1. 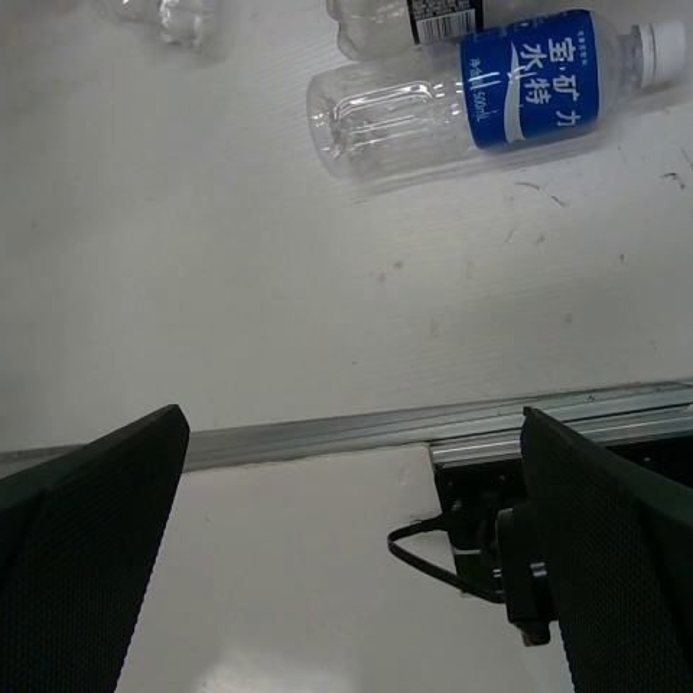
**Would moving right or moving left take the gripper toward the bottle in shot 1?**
Right.

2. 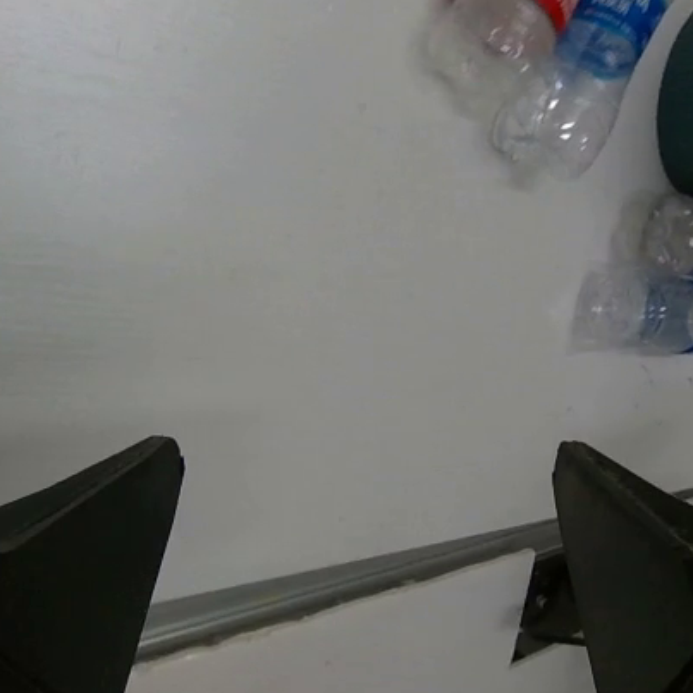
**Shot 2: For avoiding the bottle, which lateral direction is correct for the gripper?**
Left.

